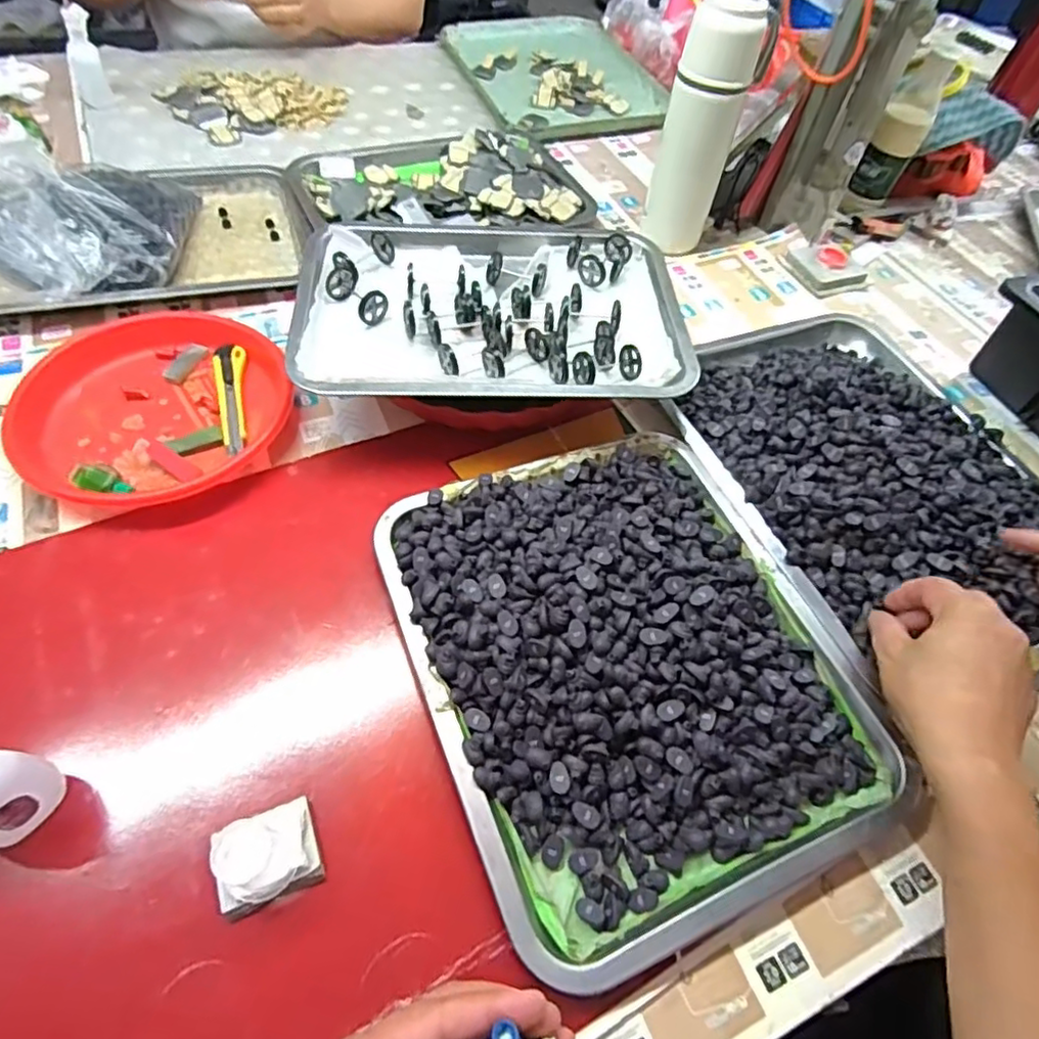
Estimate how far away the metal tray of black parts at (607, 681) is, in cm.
40.2
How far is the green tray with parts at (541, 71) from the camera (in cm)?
91.1
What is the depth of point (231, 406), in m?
0.504
